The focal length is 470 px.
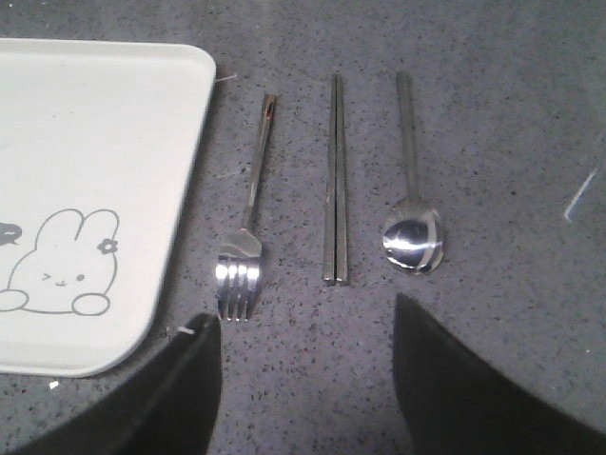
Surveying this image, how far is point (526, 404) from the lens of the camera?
0.241ft

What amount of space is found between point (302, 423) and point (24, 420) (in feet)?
0.44

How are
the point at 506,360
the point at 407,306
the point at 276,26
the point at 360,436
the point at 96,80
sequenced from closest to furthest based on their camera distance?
the point at 407,306, the point at 360,436, the point at 506,360, the point at 96,80, the point at 276,26

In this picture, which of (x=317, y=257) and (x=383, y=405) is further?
(x=317, y=257)

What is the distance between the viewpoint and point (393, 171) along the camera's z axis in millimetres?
317

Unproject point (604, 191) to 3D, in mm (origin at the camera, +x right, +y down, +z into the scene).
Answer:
(195, -23, 306)

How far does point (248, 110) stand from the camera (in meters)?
0.35

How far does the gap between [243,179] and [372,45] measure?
17.9 cm

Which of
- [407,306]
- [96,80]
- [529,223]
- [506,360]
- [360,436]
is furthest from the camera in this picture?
[96,80]

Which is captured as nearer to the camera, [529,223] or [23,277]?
[23,277]

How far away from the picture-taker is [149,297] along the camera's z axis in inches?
9.86

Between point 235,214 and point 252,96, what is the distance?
113mm

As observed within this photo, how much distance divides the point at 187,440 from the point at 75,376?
0.17 meters

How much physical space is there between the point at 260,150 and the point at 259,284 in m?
0.10

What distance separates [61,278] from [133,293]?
0.146 ft

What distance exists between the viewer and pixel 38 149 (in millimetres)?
327

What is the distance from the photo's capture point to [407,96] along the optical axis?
14.05 inches

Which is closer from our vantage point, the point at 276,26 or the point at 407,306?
the point at 407,306

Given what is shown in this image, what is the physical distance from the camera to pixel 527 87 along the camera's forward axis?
1.197 ft

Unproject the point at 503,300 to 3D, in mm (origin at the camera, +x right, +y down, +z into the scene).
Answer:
(111, 40, 263)

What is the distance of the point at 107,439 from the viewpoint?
0.07 m

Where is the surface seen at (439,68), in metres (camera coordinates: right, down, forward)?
(0.110, -0.129, 0.379)

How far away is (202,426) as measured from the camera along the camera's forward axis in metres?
0.10
